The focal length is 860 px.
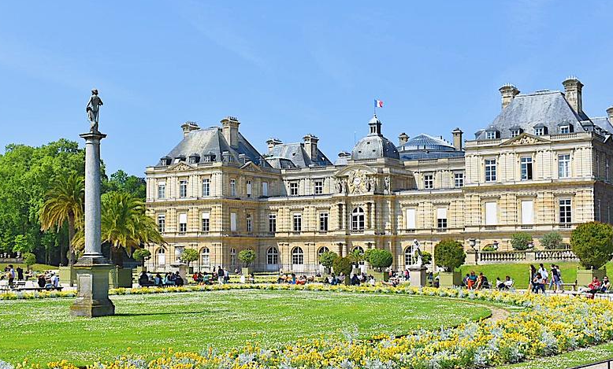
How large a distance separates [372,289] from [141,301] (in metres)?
12.8

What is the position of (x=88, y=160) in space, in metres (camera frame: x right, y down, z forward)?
(-7.29, -0.79, 28.59)

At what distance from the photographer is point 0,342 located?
69.5 ft

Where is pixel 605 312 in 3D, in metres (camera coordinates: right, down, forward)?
(8.52, 3.66, 24.60)

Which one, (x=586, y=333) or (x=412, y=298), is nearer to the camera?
(x=586, y=333)

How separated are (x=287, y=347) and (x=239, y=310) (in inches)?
535

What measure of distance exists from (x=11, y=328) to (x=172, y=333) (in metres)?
5.21

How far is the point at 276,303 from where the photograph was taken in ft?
115

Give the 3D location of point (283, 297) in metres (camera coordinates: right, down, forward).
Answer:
(-1.06, 5.19, 39.25)

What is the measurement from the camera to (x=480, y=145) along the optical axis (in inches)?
2826

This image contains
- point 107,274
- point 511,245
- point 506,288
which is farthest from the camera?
point 511,245

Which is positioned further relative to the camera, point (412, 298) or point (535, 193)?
point (535, 193)

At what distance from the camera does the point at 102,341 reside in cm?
2099

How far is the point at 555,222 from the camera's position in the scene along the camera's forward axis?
68323 millimetres

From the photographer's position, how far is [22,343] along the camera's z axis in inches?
822

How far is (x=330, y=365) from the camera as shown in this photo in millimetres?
16359

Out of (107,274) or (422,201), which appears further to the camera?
(422,201)

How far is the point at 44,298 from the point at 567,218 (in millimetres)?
43649

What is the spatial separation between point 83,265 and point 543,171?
4881 cm

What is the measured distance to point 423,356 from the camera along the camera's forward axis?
56.4 feet

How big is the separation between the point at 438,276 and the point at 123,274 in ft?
61.3

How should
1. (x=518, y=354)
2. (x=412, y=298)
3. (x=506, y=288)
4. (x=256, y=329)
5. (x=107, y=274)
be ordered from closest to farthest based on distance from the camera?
(x=518, y=354) < (x=256, y=329) < (x=107, y=274) < (x=412, y=298) < (x=506, y=288)

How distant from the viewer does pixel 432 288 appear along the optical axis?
41.8 m
